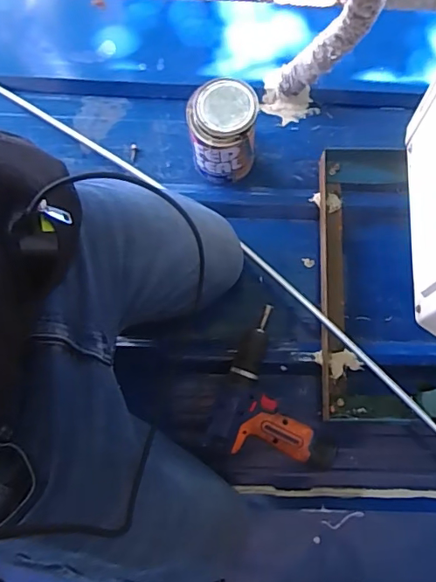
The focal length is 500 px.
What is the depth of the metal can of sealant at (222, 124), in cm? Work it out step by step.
Endpoints: (222, 78), (222, 181)
Physical span ~ 16.6 cm
Apparent span = 181 - 78 = 103 px
Distance from the camera = focal length * physical span / apparent span = 500 * 16.6 / 103 = 80.6 cm
